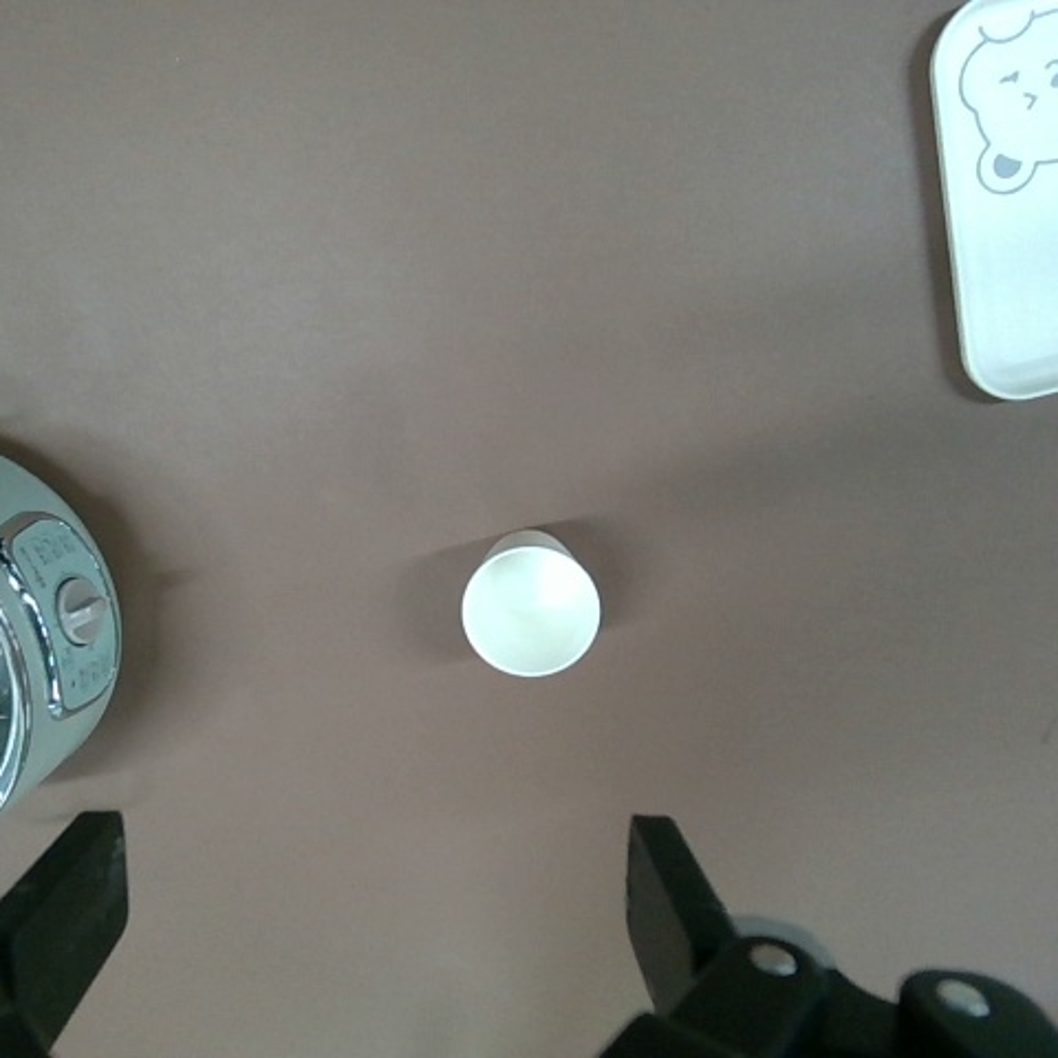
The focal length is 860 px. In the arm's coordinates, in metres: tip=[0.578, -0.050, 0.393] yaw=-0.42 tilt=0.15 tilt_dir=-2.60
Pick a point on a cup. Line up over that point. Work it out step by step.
Cup: at (527, 600)
Spot straight below the gripper: (467, 504)
Error right in the picture ≈ 0.037 m
Error up in the picture ≈ -0.041 m
Picture right, in the arm's axes = (cos(yaw), sin(yaw)) = (cos(-0.42), sin(-0.42)) = (0.913, -0.408)
Picture up, in the arm's axes = (-sin(yaw), cos(yaw)) = (0.408, 0.913)
Move = error right × picture right + error up × picture up = 0.037 × (0.913, -0.408) + (-0.041) × (0.408, 0.913) = (0.017, -0.053) m
New position = tip + move = (0.578, -0.050) + (0.017, -0.053) = (0.595, -0.103) m
Length of the move = √(0.017² + (-0.053)²) = 0.056 m
Lined up already (within 0.02 m)? 0.056 ≥ 0.02, so no
